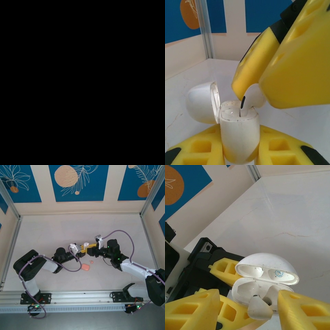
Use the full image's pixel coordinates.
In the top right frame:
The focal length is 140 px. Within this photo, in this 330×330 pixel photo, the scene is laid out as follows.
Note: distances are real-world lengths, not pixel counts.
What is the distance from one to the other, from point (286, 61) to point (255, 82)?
0.057m

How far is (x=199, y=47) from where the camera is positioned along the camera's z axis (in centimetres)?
71.5

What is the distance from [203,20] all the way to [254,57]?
2.313 ft

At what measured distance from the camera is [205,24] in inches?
27.72

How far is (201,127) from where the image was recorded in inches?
11.53

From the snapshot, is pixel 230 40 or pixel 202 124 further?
pixel 230 40

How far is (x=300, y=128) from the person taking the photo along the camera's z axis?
0.284 meters

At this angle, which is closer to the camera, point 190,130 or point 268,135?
point 268,135

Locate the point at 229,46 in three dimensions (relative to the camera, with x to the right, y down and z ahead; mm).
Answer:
(-98, -193, 725)

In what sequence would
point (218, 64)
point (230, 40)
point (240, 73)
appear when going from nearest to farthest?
point (240, 73), point (218, 64), point (230, 40)

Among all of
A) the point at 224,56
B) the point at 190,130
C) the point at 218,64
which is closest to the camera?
the point at 190,130

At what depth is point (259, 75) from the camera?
0.105 meters

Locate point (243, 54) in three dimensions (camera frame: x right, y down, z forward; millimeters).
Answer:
(-21, -150, 713)

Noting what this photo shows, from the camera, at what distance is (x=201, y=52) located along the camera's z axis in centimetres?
73.1

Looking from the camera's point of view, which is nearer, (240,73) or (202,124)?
(240,73)

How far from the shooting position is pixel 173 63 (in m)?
0.581

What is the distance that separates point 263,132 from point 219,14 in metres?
0.716

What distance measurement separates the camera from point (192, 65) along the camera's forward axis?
0.686 m

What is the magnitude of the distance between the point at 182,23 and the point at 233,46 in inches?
10.32

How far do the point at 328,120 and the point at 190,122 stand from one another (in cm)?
30.7

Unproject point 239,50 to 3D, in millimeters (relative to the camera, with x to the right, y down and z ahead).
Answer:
(-45, -167, 713)

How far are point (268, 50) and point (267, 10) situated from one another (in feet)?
1.806

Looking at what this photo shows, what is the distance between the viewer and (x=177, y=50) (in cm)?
59.0
